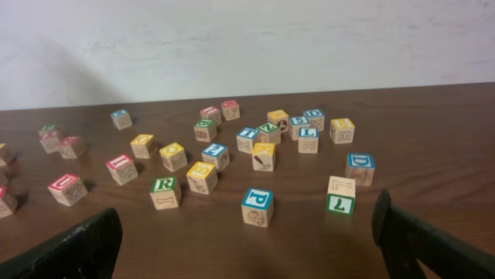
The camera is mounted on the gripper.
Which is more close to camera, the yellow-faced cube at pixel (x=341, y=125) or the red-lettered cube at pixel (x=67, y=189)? the red-lettered cube
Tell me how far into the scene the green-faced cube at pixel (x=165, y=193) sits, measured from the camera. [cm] 31.5 centimetres
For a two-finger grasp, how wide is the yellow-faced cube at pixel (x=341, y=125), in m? 0.036 metres
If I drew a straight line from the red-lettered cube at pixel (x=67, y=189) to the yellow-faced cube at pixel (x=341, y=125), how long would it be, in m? 0.413 metres
